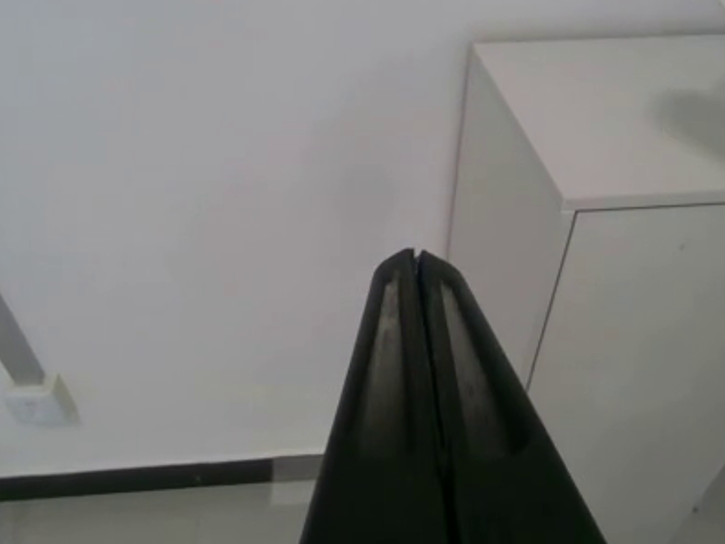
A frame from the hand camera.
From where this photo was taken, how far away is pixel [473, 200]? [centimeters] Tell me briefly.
Along the camera's viewing axis, pixel [473, 200] is 66 centimeters out.
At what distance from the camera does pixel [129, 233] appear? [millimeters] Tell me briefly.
The distance from the camera to pixel [129, 233] is 742 millimeters.
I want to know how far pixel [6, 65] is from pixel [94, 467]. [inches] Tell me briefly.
Measured in 3D, the distance from pixel [6, 65] to pixel [94, 467] is 29 inches.
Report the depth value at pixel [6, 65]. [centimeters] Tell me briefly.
Pixel [6, 65] appears at a camera distance of 60 centimeters.
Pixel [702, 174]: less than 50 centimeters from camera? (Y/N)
Y.
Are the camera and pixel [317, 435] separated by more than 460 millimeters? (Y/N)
Y.
